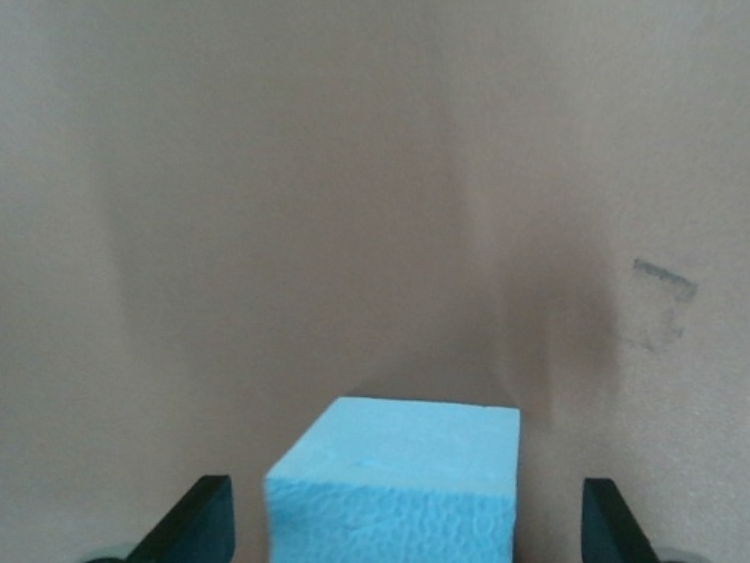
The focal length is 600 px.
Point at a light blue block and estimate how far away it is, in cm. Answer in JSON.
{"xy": [390, 502], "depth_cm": 13.4}
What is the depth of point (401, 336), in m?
0.193
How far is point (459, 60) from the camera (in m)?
0.179
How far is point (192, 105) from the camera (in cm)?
19.5
